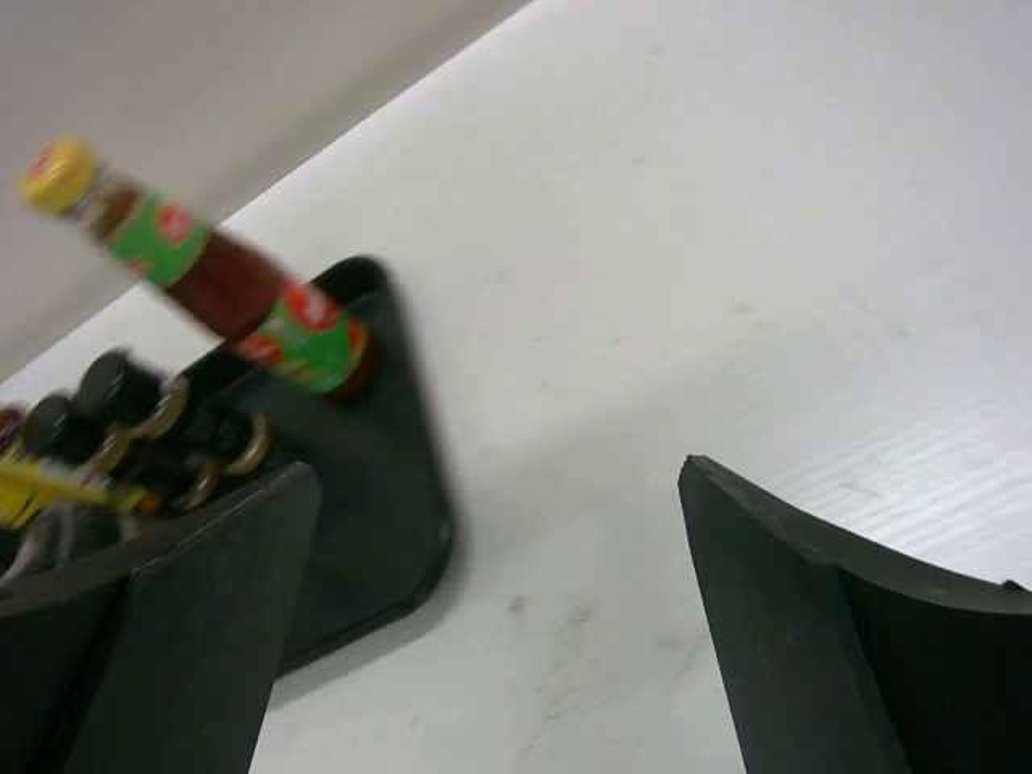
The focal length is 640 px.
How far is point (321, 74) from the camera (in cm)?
52.7
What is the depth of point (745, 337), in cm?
29.1
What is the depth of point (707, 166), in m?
0.34
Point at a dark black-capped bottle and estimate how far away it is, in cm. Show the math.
Location: (123, 395)
Endpoints: (162, 444), (189, 382)
Apparent size = √((189 − 162)² + (444 − 382)²) = 68 px
Real size ≈ 3.8 cm
Distance from the camera = focal length × real size ÷ apparent size = 640 × 3.8 ÷ 68 = 35.8 cm
